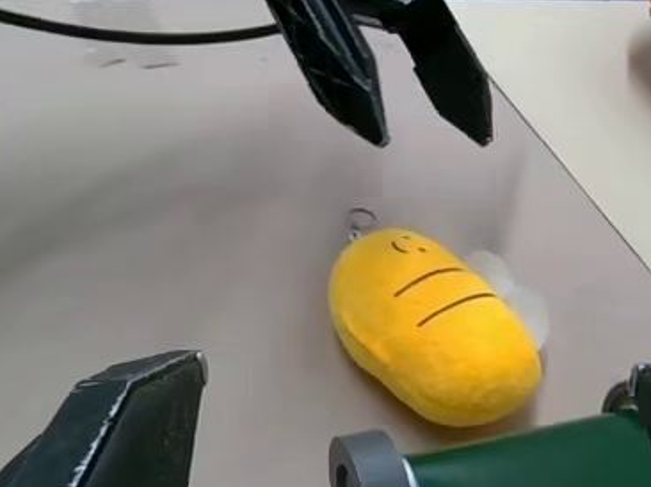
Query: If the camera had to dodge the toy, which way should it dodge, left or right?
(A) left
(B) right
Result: A
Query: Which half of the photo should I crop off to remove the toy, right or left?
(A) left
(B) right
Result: B
